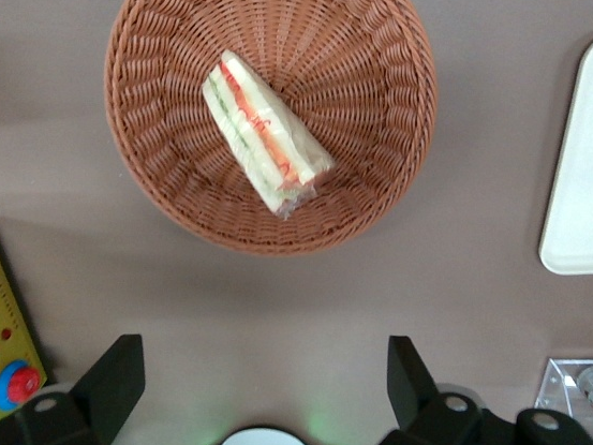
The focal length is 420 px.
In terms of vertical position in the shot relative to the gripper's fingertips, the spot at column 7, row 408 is further down.
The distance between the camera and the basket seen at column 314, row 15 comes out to 365 mm.
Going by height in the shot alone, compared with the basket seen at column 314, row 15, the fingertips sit lower.
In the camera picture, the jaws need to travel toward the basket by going up.
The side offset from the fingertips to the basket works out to 27 mm right.
